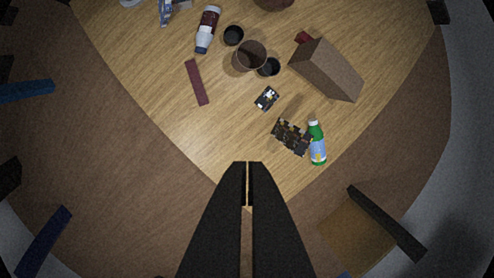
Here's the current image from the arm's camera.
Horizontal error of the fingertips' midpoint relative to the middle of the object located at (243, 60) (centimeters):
12.4
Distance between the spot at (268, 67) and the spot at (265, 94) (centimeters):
7.6
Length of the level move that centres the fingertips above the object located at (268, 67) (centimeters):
15.4
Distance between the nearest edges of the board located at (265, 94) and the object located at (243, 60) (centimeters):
6.5
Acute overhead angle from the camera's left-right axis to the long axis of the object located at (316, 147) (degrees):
71
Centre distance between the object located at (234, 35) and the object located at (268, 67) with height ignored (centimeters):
12.1
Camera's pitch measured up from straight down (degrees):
21
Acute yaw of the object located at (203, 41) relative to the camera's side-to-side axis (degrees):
76
